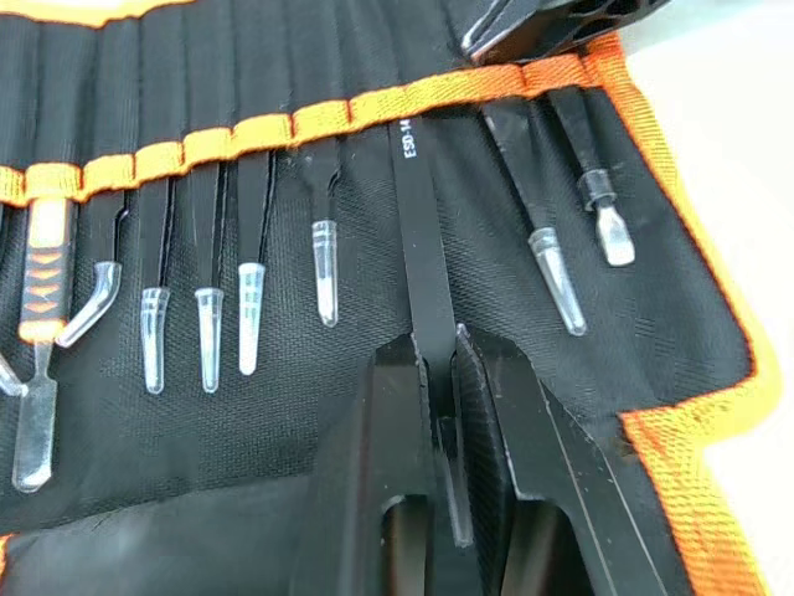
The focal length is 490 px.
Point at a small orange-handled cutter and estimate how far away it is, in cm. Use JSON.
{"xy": [47, 257], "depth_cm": 13.2}
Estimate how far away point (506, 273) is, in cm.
11.7
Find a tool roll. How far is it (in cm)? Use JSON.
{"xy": [122, 102], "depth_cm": 15.4}
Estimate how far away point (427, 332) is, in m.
0.103
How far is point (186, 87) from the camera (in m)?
0.156
